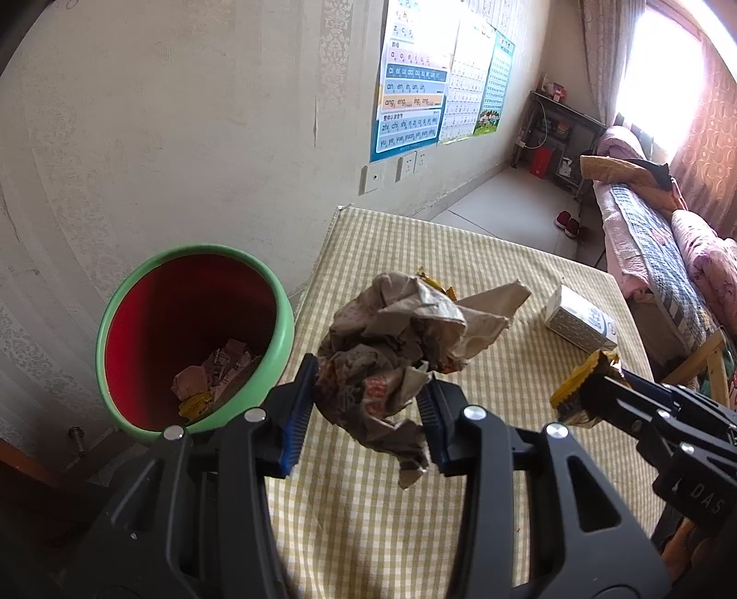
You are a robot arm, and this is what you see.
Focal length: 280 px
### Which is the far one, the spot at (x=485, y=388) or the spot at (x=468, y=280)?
the spot at (x=468, y=280)

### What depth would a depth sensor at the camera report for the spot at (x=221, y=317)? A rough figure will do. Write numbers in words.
thirty-eight centimetres

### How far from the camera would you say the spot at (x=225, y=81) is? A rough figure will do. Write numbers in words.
thirty-one centimetres

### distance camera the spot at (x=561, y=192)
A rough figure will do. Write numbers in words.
one hundred eighty-eight centimetres

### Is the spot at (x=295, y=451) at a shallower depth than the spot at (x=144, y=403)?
yep

